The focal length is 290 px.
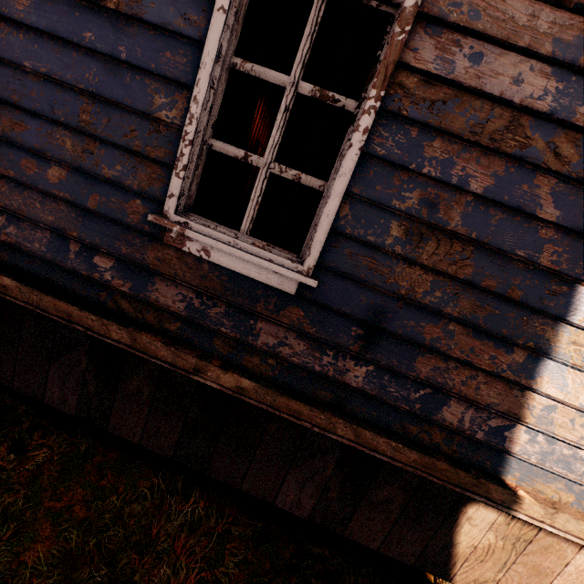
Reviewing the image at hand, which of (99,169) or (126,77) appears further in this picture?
(99,169)

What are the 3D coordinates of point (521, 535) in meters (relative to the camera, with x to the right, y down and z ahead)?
(1.59, 1.68, 2.02)

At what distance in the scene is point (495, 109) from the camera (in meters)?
1.43

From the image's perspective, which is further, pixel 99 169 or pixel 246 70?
pixel 99 169

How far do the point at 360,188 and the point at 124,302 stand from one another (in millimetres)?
1648

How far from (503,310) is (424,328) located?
0.42 m

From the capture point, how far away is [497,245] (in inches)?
60.7

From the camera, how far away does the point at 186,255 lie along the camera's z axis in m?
1.81

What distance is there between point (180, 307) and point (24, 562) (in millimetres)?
1597

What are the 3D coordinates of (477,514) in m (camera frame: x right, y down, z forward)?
(1.29, 1.55, 2.03)

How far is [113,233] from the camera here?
6.03 feet

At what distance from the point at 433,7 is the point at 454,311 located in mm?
1490

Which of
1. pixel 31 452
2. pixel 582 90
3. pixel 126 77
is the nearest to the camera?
pixel 582 90

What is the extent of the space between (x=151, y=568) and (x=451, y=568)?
2095 mm

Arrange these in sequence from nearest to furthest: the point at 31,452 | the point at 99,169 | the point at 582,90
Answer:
the point at 582,90 → the point at 99,169 → the point at 31,452

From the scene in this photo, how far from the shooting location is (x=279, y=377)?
1.89 metres

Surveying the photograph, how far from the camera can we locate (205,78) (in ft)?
5.02

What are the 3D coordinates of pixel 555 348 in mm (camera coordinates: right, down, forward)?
(1459, 311, 1618)

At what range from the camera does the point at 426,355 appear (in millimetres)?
1736

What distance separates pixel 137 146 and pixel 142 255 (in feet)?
2.08

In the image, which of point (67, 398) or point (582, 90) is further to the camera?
point (67, 398)

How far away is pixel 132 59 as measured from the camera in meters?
1.59

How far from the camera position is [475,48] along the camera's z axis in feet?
4.56
